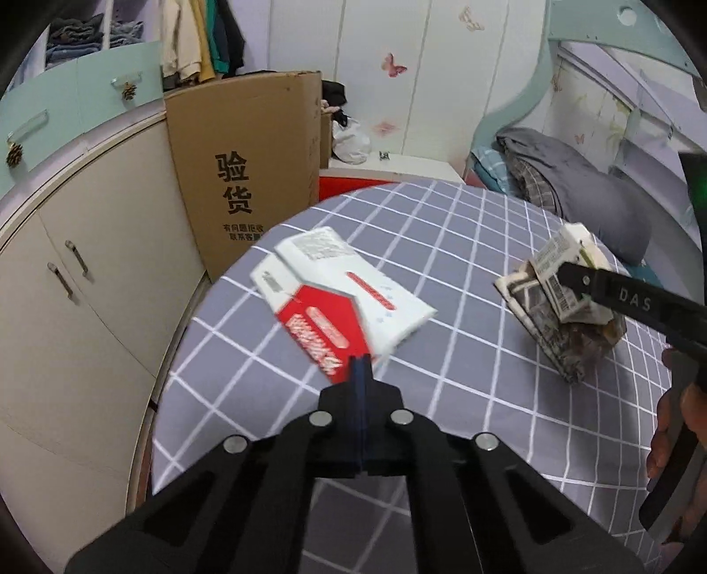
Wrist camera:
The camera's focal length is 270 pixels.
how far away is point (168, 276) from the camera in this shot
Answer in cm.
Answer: around 77.2 cm
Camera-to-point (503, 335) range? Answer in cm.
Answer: around 16.5 cm
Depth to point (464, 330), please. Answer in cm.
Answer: around 16.7 cm
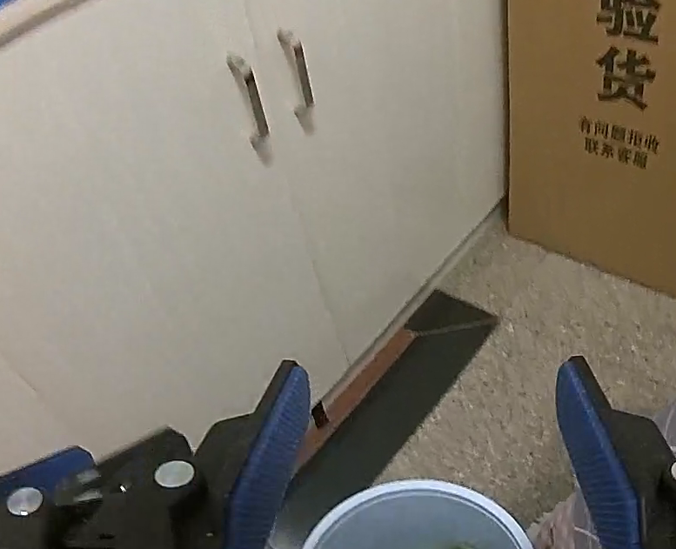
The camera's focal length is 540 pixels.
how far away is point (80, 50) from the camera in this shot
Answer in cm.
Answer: around 38.5 cm
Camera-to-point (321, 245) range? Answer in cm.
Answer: around 72.7 cm
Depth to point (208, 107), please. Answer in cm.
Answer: around 50.9 cm
